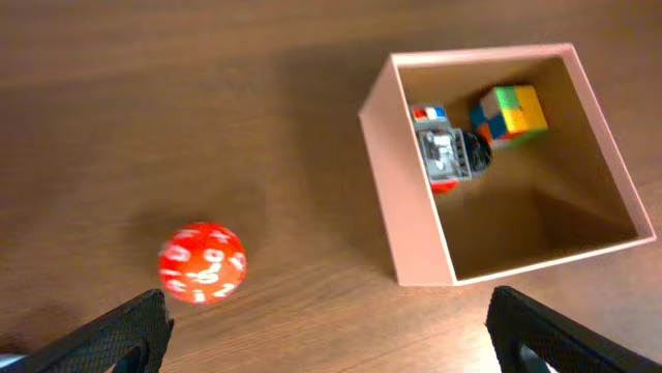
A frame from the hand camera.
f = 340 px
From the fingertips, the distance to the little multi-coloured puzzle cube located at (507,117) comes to 12.7 inches.
